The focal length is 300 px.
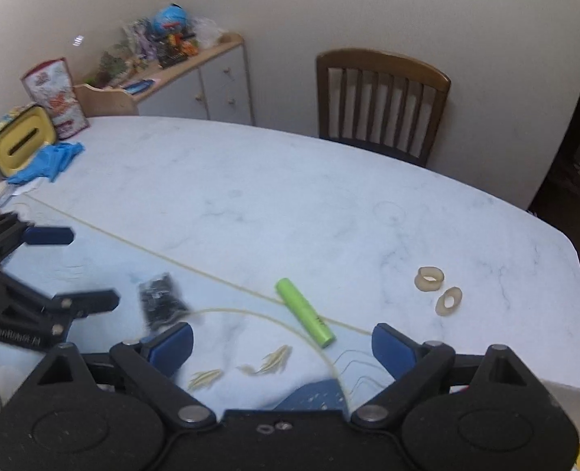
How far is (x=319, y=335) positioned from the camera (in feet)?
0.872

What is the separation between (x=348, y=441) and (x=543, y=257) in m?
0.455

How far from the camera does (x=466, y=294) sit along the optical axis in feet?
0.983

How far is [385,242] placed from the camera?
13.91 inches

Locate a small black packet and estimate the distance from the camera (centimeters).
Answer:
[163, 299], 28.4 centimeters

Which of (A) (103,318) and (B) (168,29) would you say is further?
(B) (168,29)

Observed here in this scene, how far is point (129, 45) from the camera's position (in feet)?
2.627

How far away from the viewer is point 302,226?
37.3 cm

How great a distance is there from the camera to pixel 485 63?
734 mm

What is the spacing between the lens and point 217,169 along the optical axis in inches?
18.12

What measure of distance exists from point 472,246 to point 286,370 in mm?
281

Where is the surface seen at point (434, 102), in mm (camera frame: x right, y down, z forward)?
(472, -444, 844)

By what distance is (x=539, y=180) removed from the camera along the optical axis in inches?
35.97

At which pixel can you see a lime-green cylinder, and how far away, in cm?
[305, 312], 28.1 cm

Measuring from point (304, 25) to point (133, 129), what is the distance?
2.356ft

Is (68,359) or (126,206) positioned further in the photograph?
(126,206)

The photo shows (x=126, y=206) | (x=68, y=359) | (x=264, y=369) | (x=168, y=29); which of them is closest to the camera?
(x=68, y=359)

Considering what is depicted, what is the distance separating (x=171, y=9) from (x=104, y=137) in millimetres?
733

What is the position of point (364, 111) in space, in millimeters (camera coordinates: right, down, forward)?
(272, -458, 1026)
